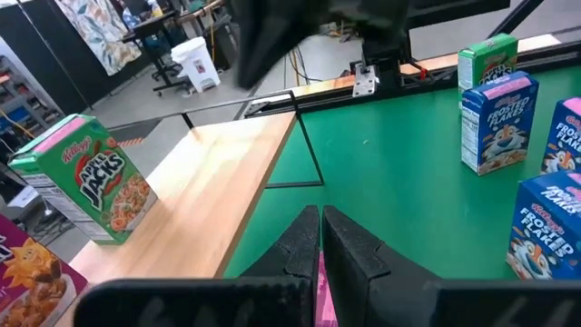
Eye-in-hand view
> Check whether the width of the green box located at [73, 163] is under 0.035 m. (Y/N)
N
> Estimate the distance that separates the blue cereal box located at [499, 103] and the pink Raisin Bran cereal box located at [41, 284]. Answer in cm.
about 52.2 cm
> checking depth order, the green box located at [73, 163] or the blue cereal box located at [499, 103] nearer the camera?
the green box
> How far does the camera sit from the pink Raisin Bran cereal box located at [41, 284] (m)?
about 0.247 m
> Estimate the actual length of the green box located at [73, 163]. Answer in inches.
about 5.1 in
